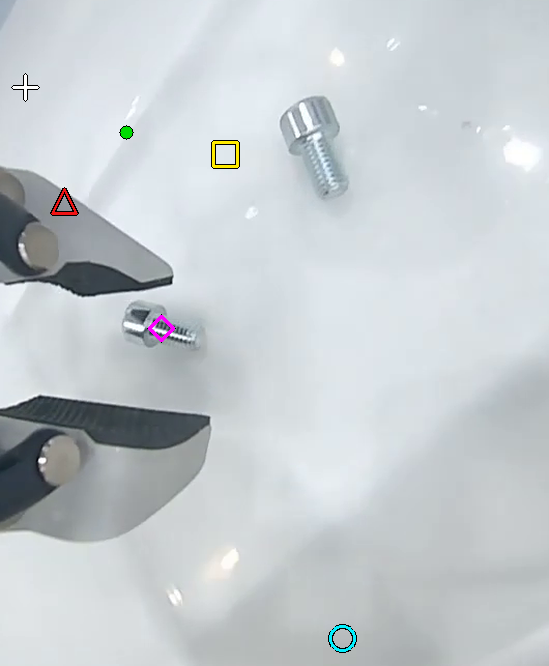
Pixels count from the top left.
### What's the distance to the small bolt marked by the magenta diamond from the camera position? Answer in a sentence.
The camera sees the small bolt marked by the magenta diamond at a depth of 141 millimeters.

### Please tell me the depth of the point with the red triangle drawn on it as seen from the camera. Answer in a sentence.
Measured from the camera, the point with the red triangle drawn on it is 91 millimeters away.

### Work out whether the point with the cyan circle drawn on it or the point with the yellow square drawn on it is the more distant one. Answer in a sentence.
Comparing how far the point with the cyan circle drawn on it and the point with the yellow square drawn on it are from the camera, the farther is the point with the yellow square drawn on it.

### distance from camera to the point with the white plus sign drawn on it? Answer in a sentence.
Along the camera's viewing axis, the point with the white plus sign drawn on it is 196 millimeters out.

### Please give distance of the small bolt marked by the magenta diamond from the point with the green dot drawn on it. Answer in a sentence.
The real-world distance between the small bolt marked by the magenta diamond and the point with the green dot drawn on it is approximately 72 millimeters.

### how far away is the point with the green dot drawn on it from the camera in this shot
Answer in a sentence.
The estimated depth of the point with the green dot drawn on it from the camera is 166 millimeters.

